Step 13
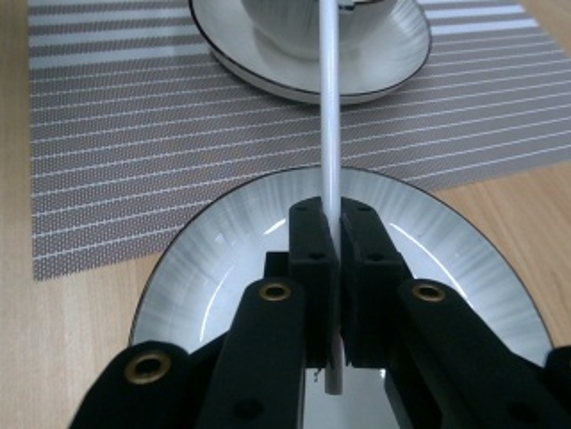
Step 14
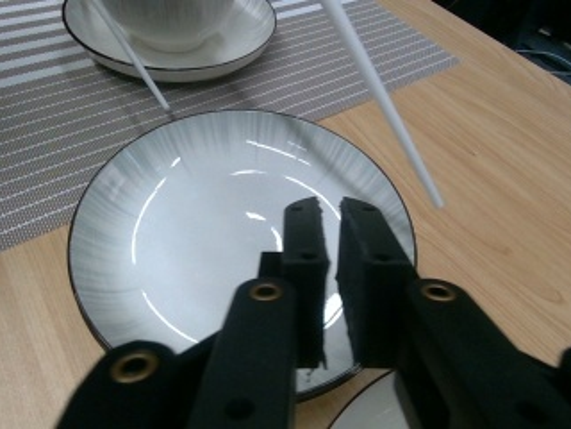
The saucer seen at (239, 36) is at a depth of 365 mm.
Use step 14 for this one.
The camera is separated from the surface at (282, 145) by 263 mm.
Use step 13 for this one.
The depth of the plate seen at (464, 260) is 196 mm.
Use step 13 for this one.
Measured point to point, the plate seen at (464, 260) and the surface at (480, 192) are 84 mm apart.
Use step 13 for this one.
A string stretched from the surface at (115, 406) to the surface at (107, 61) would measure 275 mm.
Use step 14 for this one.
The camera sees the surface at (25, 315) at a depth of 202 mm.
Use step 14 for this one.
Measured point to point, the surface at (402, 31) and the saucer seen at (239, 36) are 189 mm apart.
